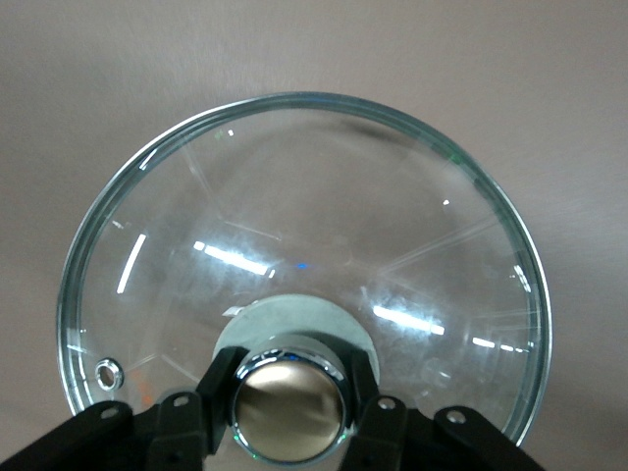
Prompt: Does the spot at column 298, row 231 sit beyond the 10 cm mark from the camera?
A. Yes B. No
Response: A

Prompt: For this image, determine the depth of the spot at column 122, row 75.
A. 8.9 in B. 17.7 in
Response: A

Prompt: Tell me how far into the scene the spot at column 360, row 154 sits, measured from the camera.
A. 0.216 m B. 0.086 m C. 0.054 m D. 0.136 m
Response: A

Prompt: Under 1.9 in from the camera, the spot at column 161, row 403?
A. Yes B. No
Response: B

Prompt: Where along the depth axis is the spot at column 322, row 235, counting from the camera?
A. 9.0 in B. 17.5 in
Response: A

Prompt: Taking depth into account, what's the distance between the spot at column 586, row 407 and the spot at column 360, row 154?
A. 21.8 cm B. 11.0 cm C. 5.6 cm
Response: A

